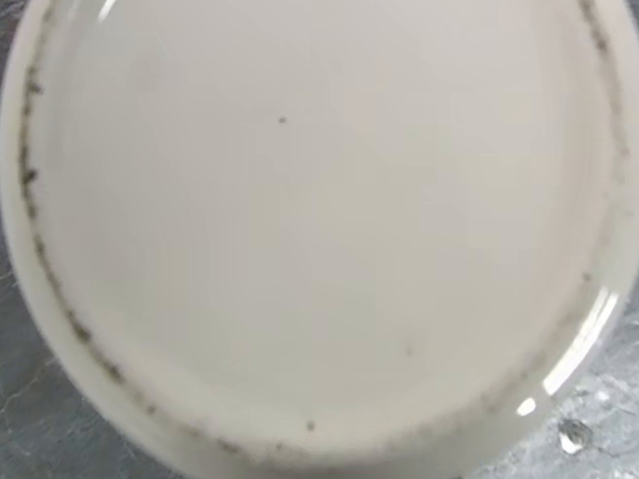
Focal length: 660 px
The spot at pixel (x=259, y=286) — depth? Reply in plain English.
3.1 inches from the camera.
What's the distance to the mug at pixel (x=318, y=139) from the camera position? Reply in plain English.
It's roughly 3.0 inches from the lens.
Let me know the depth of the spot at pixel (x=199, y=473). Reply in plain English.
Around 3.2 inches.
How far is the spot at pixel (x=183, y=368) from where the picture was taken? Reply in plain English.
Roughly 3.1 inches.
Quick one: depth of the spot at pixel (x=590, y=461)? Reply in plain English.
I'd say 6.2 inches.
